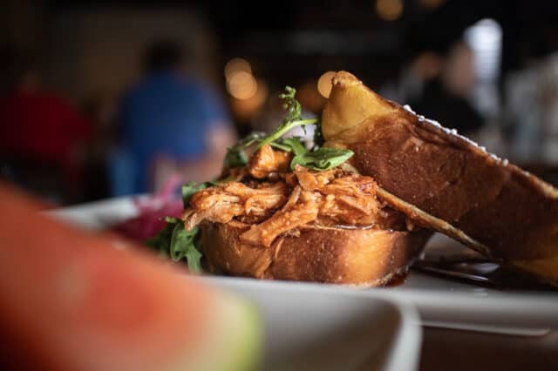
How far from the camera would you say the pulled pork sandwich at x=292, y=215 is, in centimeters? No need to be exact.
33 cm.
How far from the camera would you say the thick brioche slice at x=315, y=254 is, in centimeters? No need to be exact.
34 cm.
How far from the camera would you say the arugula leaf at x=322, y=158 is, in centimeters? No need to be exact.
34 cm.
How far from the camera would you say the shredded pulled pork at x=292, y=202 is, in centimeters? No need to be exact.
33 cm.
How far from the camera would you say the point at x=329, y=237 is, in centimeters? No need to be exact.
34 cm.
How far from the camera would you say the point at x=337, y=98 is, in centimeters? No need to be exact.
35 cm.
